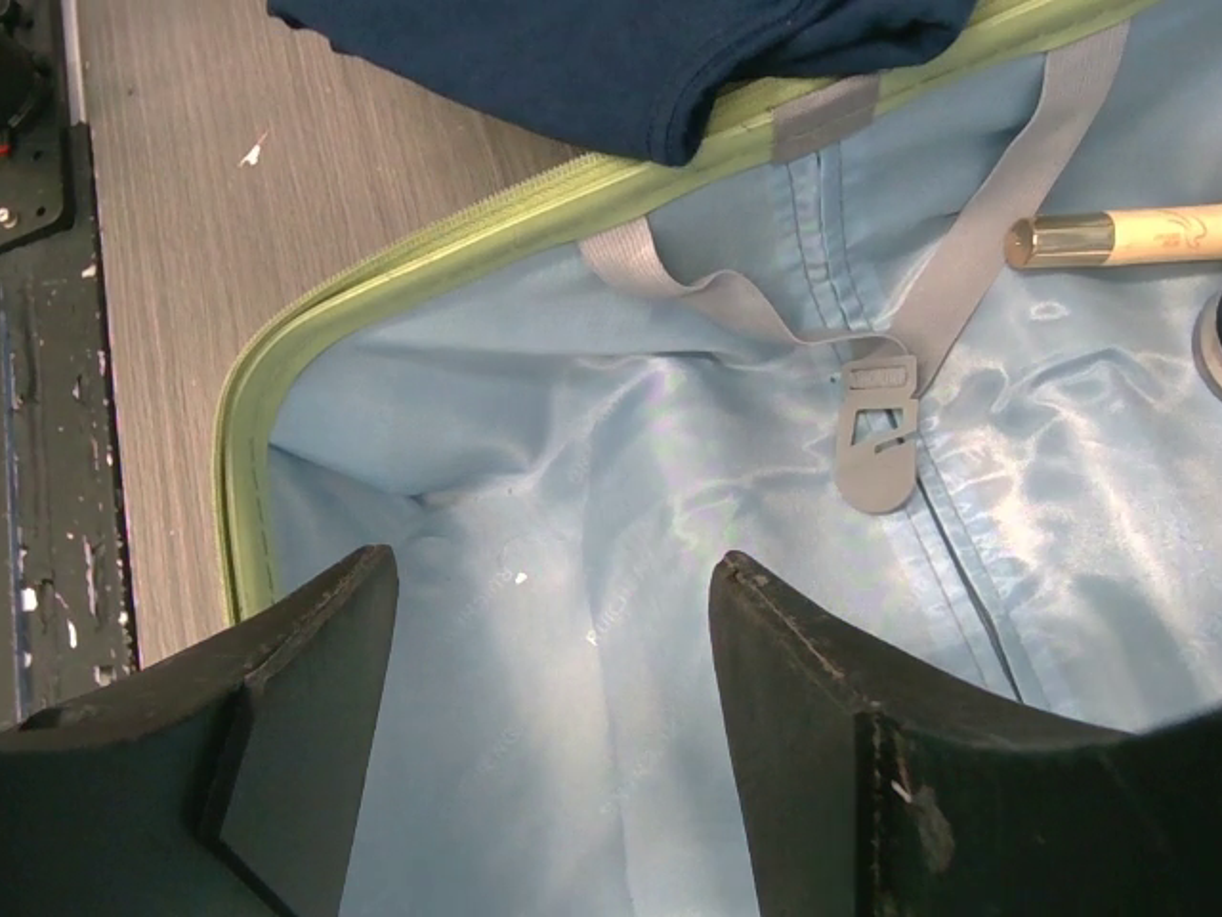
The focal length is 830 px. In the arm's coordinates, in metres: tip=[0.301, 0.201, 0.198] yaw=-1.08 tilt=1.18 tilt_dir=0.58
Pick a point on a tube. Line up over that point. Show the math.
Tube: pixel (1217, 230)
Where the gripper would land: (650, 644)
Gap right in the image: about 0.201 m
Gap up in the image: about 0.132 m
Image right, in the arm's axes = (cos(yaw), sin(yaw)) = (cos(-1.08), sin(-1.08)) = (0.471, -0.882)
Image up, in the arm's axes = (-sin(yaw), cos(yaw)) = (0.882, 0.471)
Move = gap right * image right + gap up * image up = 0.201 * (0.471, -0.882) + 0.132 * (0.882, 0.471) = (0.211, -0.115) m
New position = tip + move = (0.301, 0.201) + (0.211, -0.115) = (0.512, 0.086) m
Length of the move = sqrt(0.211^2 + (-0.115)^2) = 0.240 m
Lined up to begin with (within 0.02 m)? 0.240 >= 0.02, so no
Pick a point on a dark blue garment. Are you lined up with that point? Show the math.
Dark blue garment: pixel (604, 71)
Where the gripper would land: (650, 644)
Gap right in the image: about 0.005 m (measured parallel to the ground, though from here the point appears left of the landing spot)
Gap up in the image: about 0.149 m
Image right, in the arm's axes = (cos(yaw), sin(yaw)) = (cos(-1.08), sin(-1.08)) = (0.471, -0.882)
Image up, in the arm's axes = (-sin(yaw), cos(yaw)) = (0.882, 0.471)
Move = gap right * image right + gap up * image up = 0.005 * (0.471, -0.882) + 0.149 * (0.882, 0.471) = (0.134, 0.066) m
New position = tip + move = (0.301, 0.201) + (0.134, 0.066) = (0.435, 0.267) m
Length of the move = sqrt(0.134^2 + 0.066^2) = 0.149 m
Lined up (within 0.02 m)? 0.149 >= 0.02, so no
